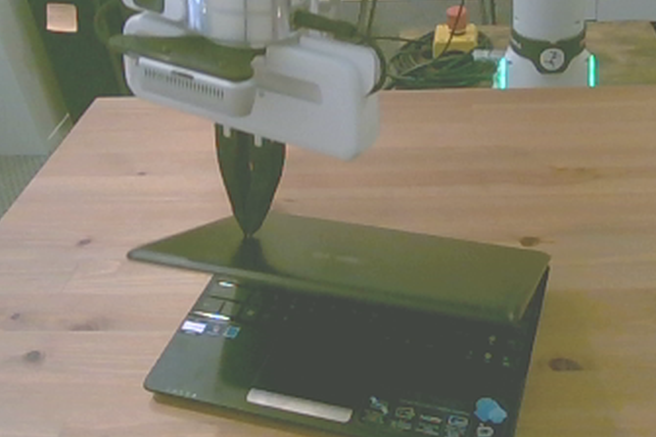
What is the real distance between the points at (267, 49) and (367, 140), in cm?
9.1
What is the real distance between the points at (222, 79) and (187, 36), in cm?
3.8
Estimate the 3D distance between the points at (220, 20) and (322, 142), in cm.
10.5
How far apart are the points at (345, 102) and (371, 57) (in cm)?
3.4
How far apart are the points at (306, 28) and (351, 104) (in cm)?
6.0
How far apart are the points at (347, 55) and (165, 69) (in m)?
0.148
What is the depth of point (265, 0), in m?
0.488
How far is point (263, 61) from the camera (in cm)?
52.1
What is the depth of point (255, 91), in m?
0.533
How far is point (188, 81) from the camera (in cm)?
55.3
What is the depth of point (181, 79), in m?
0.555
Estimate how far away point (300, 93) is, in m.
0.522
